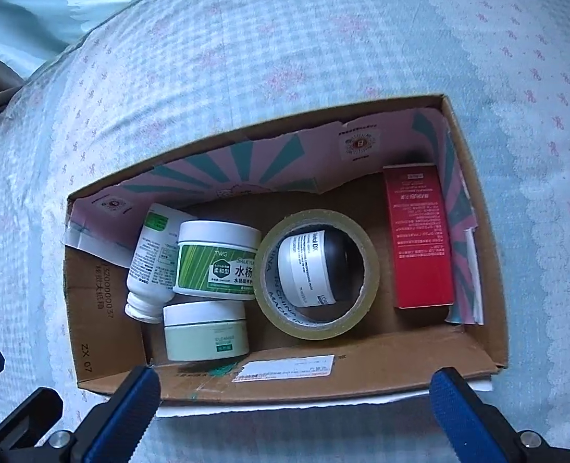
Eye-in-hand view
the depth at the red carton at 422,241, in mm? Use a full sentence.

In this image, the depth of the red carton at 422,241 is roughly 209 mm.

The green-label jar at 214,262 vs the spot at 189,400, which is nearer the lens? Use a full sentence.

Checking the green-label jar at 214,262 against the spot at 189,400, the one with less depth is the spot at 189,400.

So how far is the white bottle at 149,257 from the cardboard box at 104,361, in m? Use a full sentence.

The vector from the white bottle at 149,257 to the cardboard box at 104,361 has a length of 0.105 m.

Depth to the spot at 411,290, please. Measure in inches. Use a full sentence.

From where the picture was taken, the spot at 411,290 is about 8.1 in away.

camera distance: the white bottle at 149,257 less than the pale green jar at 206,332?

no

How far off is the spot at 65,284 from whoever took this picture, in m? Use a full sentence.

The range from the camera to the spot at 65,284 is 0.229 m.

